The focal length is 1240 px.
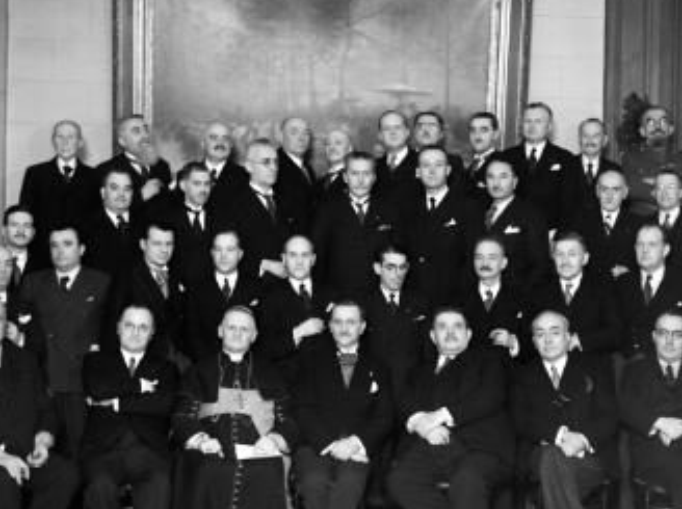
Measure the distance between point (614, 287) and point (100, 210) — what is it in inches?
104

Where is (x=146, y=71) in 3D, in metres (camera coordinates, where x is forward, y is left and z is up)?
(7.85, 1.22, 1.15)

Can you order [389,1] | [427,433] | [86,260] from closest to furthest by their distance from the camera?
1. [427,433]
2. [86,260]
3. [389,1]

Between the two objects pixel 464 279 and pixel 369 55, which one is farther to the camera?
pixel 369 55

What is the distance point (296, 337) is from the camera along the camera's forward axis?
18.9 ft

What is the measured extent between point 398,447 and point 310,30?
3420 mm

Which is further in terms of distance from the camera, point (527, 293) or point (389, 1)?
point (389, 1)

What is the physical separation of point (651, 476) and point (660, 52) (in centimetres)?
356

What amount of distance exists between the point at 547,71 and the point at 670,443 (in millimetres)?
3382

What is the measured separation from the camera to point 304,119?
739 cm

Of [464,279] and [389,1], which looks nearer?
[464,279]

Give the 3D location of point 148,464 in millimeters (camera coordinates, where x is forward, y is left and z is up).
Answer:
(5170, 800, -875)

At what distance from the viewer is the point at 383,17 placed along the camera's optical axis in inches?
313

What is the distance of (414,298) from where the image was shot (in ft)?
19.2

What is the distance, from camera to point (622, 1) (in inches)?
310

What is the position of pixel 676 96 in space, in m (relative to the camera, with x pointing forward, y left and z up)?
(7.87, -2.14, 1.01)

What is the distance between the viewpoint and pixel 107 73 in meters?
7.90

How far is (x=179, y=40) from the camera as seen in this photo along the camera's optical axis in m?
7.89

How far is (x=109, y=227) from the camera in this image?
632cm

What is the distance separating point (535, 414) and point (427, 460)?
1.70ft

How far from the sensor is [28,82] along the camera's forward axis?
310 inches

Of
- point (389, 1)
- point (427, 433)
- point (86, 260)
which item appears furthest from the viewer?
point (389, 1)

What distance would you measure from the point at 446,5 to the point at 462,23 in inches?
6.3
